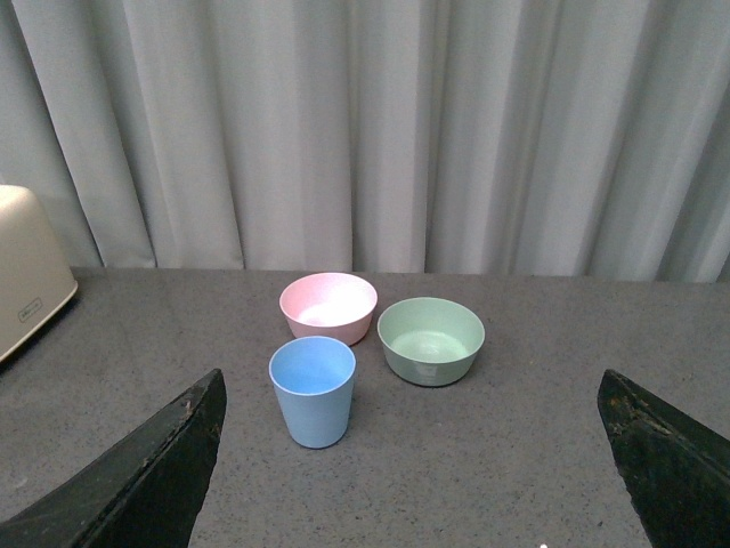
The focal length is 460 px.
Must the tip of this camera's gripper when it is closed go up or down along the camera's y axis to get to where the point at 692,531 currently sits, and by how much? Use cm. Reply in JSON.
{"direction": "down", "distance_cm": 1.9}

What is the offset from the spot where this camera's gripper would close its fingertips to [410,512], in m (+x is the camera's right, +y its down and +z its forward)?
(0.029, 0.168, 0.269)

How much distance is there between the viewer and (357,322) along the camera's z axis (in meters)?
0.524

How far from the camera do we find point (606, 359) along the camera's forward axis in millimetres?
535

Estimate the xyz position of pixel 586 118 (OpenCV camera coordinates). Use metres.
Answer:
(0.293, -0.213, 0.596)

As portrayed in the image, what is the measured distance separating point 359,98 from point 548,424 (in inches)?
18.18

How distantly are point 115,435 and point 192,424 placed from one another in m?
0.435

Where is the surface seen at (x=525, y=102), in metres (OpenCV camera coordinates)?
(0.215, -0.239, 0.608)

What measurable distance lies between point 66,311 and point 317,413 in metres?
0.449

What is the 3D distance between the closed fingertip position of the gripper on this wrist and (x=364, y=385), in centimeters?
40.7

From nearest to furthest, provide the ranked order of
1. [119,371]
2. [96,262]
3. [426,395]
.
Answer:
[426,395] < [119,371] < [96,262]

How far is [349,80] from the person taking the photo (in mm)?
592

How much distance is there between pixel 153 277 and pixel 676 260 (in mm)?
828

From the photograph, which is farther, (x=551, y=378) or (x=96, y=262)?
(x=96, y=262)

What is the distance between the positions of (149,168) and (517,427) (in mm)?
584

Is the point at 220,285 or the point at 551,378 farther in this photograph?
the point at 220,285

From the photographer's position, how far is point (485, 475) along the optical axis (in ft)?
1.309

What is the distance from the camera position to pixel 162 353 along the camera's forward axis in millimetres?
546

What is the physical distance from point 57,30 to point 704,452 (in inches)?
27.26

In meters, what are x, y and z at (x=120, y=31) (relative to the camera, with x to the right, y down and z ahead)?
(-0.303, -0.307, 0.556)

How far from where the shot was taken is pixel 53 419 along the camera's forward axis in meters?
0.458

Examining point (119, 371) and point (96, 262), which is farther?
point (96, 262)

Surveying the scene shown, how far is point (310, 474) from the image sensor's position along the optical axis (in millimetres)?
400

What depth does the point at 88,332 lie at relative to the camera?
584 millimetres

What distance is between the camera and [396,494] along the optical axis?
38.3cm

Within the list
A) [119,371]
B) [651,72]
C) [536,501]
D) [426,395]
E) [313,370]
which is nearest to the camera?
[536,501]

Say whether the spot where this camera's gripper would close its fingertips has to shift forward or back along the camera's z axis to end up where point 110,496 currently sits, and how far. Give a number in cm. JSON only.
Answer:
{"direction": "back", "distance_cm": 3.7}
